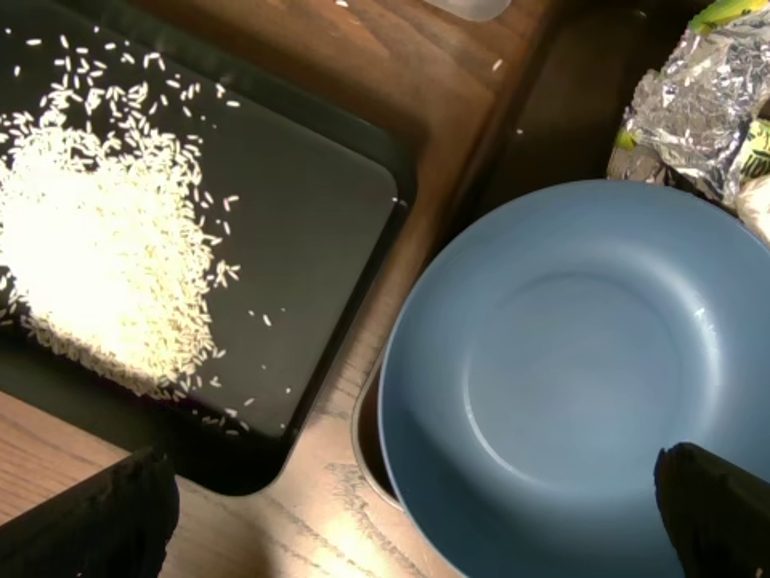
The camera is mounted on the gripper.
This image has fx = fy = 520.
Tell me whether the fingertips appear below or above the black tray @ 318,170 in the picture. Below
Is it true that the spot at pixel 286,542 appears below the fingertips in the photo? Yes
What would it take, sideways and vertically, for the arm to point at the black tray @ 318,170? Left 5.0 centimeters, then up 0.8 centimeters
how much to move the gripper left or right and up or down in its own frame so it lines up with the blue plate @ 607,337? Right 10.3 centimeters, then down 7.2 centimeters
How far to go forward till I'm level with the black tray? 20.2 centimeters
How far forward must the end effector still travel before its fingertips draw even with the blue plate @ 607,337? 16.7 centimeters
